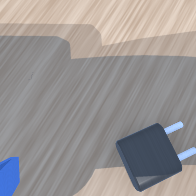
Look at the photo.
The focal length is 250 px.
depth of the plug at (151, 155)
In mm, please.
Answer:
157 mm.
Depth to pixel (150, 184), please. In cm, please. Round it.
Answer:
15 cm.
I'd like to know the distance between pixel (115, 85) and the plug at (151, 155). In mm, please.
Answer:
57 mm.
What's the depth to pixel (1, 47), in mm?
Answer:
183 mm.
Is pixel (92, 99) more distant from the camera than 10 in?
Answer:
Nope.
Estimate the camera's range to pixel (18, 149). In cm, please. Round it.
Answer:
17 cm.
